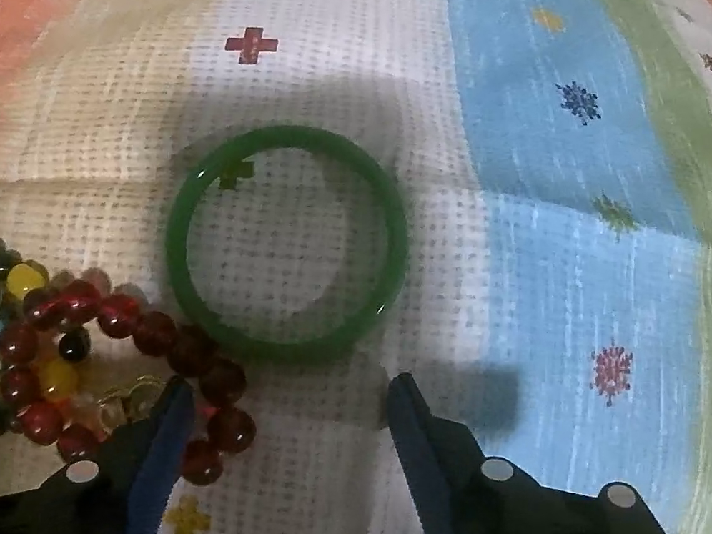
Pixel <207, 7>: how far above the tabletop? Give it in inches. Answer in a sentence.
Relative to the tabletop, the height of pixel <207, 7> is 0.0 inches.
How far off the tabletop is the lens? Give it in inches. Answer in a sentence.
The lens's height over the tabletop is 5.0 inches.
